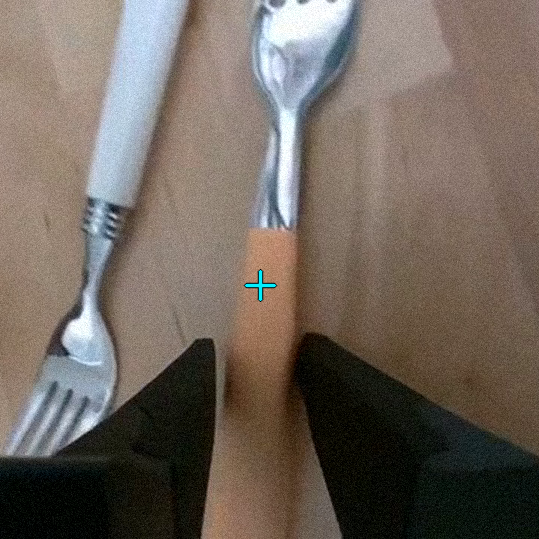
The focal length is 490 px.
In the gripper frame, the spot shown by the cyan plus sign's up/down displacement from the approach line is 2 centimeters up.
